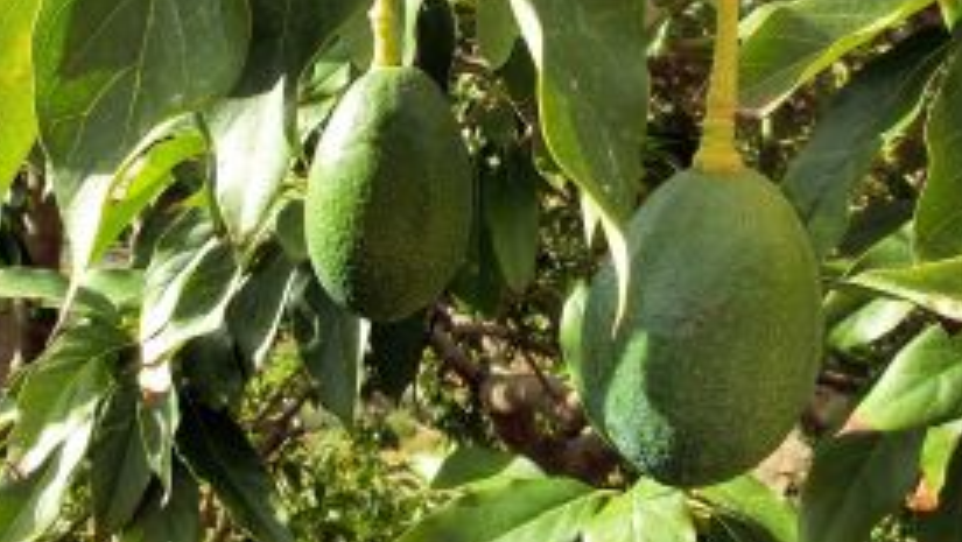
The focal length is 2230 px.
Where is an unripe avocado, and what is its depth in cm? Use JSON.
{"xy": [701, 330], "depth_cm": 70.3}
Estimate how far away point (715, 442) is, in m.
0.711
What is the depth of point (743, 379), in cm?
70.5
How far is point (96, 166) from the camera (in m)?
0.693
